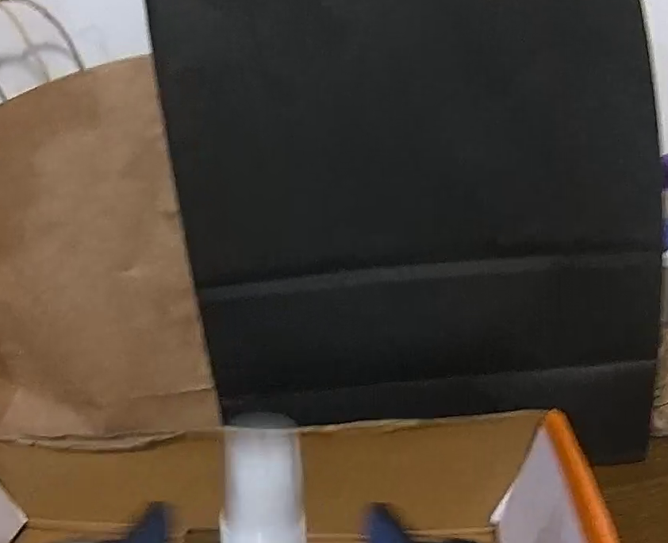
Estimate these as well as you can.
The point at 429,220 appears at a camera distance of 28.8 centimeters.
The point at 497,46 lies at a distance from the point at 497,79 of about 1.7 centimeters.
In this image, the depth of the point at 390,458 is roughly 26.6 centimeters.
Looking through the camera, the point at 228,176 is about 29.0 centimeters away.
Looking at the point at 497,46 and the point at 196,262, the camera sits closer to the point at 497,46.
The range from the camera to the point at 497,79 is 26.7 centimeters.
